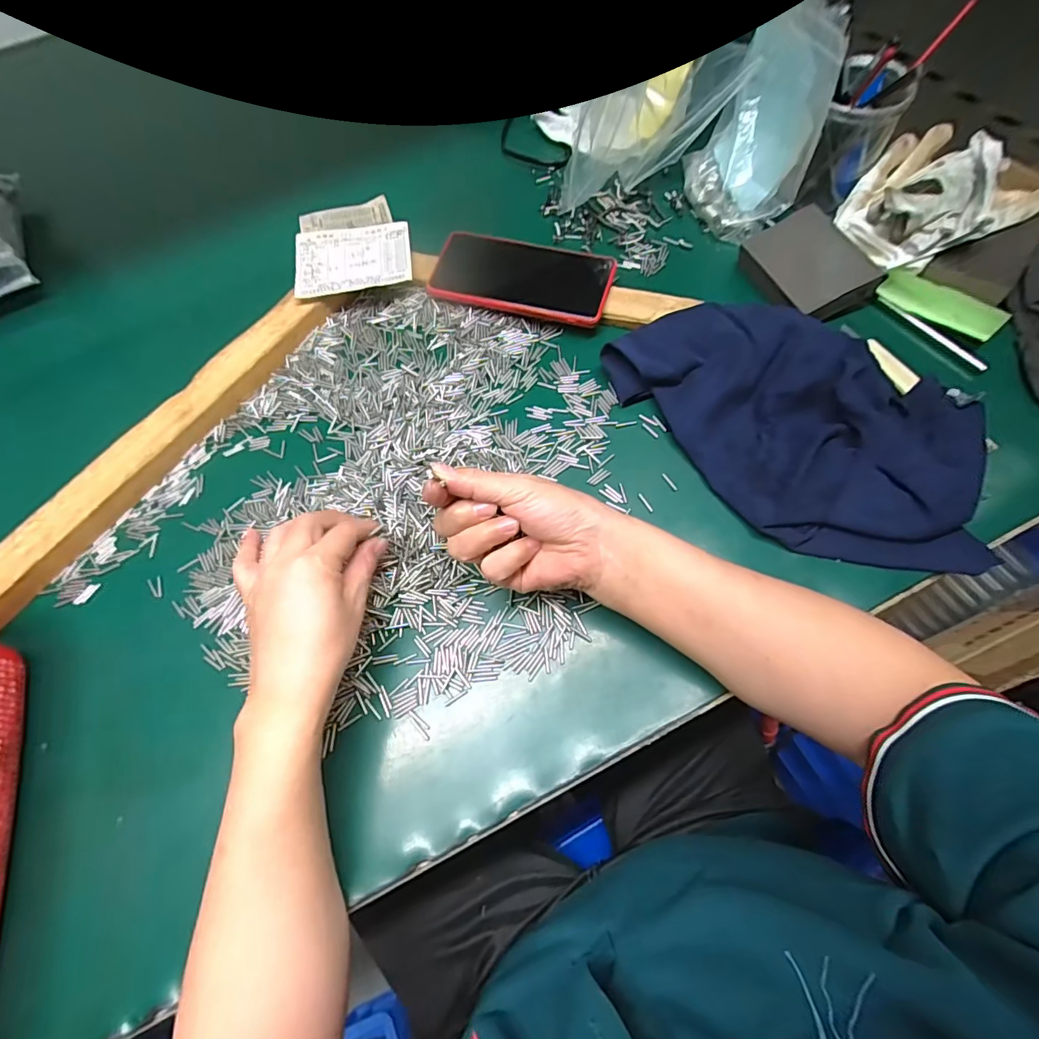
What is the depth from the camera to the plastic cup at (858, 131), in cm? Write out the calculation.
Edges: (876, 54), (821, 208)
Real span across the view ≈ 15.0 cm
Span in pixels = sqrt((876 - 821)^2 + (208 - 54)^2) = 164 px
Focal length ≈ 490 px
Distance from the camera = focal length * real span / span in pixels = 490 * 15.0 / 164 = 44.8 cm
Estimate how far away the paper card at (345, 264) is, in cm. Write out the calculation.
Edges: (295, 267), (411, 254)
Real span across the view ≈ 11.2 cm
Span in pixels = sqrt((411 - 295)^2 + (267 - 254)^2) = 117 px
Distance from the camera = focal length * real span / span in pixels = 490 * 11.2 / 117 = 46.9 cm
